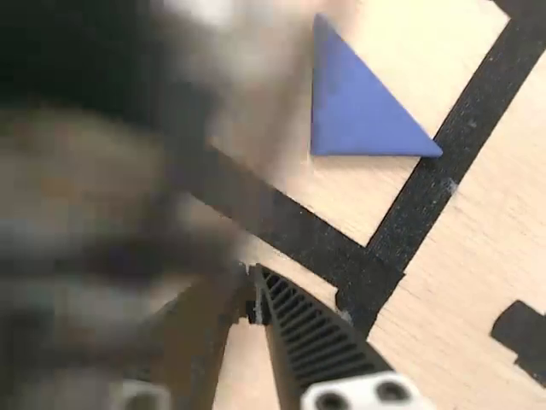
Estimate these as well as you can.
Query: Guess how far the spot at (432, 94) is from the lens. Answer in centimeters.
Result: 14.1 cm.
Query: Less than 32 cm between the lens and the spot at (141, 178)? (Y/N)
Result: Y.
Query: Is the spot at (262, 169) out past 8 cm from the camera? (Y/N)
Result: Y.
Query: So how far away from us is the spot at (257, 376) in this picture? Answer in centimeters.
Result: 15.0 cm.
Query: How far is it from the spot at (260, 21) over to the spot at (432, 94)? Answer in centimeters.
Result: 6.7 cm.
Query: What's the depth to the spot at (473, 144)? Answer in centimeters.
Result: 14.6 cm.
